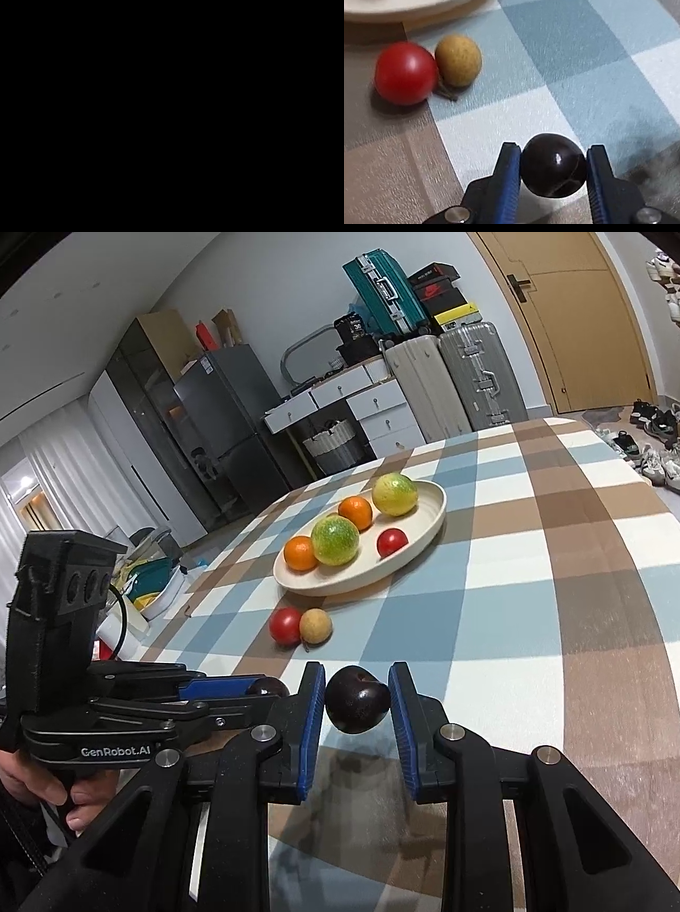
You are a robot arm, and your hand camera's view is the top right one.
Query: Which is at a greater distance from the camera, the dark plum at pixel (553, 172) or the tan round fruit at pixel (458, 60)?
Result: the tan round fruit
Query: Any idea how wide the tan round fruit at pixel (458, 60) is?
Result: 0.023 metres
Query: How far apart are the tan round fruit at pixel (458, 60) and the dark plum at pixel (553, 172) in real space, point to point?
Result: 0.075 metres
